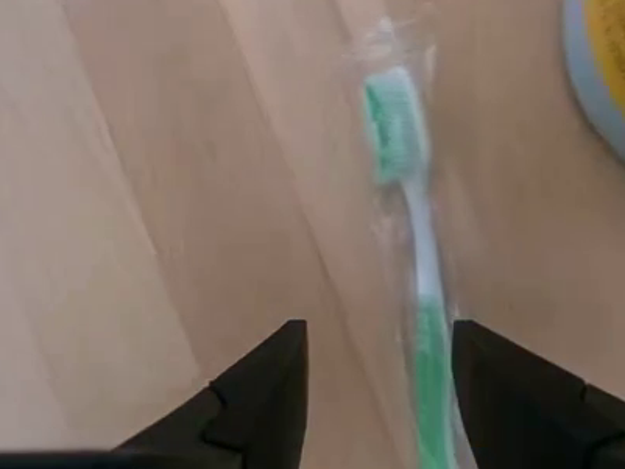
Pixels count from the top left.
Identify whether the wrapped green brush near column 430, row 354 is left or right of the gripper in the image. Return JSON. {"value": "right"}
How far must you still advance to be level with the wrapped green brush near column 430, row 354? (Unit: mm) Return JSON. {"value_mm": 32}
